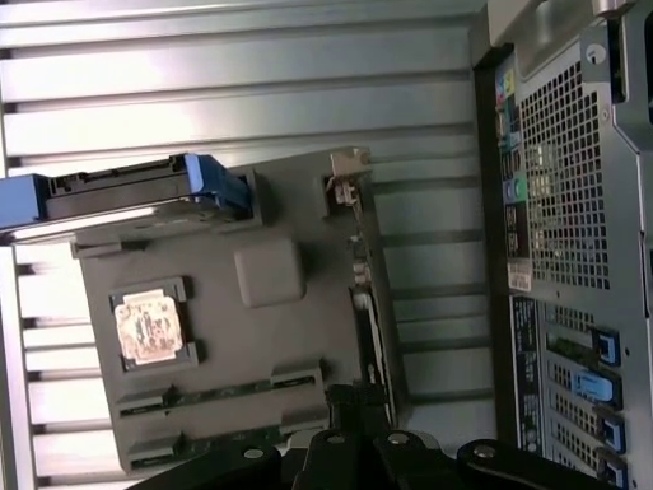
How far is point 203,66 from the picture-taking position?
36.9 cm

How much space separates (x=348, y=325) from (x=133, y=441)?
0.586 ft

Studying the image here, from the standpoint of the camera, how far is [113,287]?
0.363m

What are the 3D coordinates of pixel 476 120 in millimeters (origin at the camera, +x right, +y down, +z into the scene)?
(107, -88, 355)

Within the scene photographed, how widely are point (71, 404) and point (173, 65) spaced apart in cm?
26.2

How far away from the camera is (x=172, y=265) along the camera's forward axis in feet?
1.187

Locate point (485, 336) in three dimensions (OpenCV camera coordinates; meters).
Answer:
(0.118, 0.068, 0.370)

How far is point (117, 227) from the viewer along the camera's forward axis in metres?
0.241

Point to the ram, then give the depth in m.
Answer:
[229, 392], 0.351 m

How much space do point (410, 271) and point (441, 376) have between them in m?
0.081

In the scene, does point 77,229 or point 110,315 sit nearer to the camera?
point 77,229

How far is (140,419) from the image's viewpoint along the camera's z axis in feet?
1.185

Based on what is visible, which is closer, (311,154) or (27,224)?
(27,224)

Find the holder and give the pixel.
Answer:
(270, 276)

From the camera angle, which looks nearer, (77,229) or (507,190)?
(77,229)

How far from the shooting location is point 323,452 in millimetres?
100

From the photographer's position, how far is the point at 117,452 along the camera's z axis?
0.364 metres

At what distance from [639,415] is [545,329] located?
13.3 centimetres

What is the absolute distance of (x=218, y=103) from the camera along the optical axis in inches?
14.54
